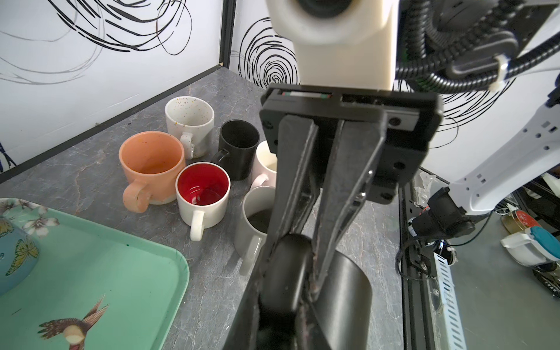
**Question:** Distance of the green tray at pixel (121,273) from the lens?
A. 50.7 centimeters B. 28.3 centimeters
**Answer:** B.

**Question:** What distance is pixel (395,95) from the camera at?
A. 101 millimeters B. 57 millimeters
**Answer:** A.

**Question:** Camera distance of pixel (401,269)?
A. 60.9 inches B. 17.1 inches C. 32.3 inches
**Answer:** B.

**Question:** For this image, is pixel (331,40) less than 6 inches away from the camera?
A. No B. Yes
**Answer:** B.

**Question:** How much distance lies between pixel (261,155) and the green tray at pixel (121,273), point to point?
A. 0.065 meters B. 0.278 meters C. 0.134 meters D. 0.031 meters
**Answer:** B.

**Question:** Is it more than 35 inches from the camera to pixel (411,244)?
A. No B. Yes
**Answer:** A.

